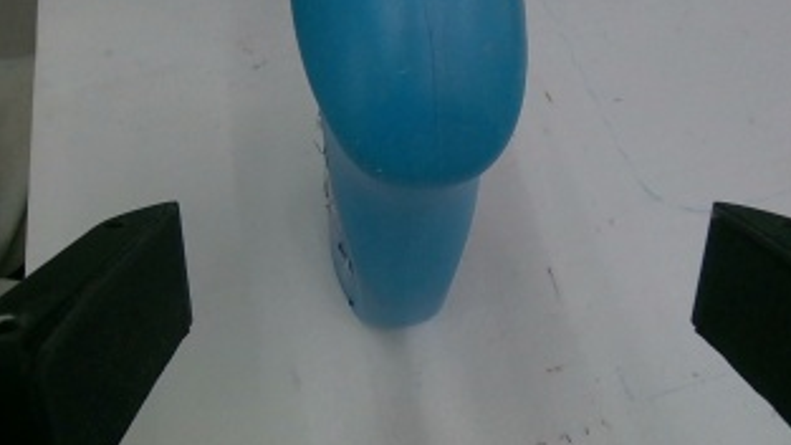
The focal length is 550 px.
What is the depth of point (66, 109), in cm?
29.3
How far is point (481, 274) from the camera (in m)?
0.26
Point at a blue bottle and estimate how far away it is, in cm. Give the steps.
Pixel: (413, 102)
Opposite edges: (318, 113), (524, 84)
Size in the image = √((524 − 318)² + (113 − 84)²) = 208 px
Actual size ≈ 4.5 cm
Distance = focal length × actual size ÷ size in the image = 550 × 4.5 ÷ 208 = 11.9 cm
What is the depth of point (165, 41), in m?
0.32
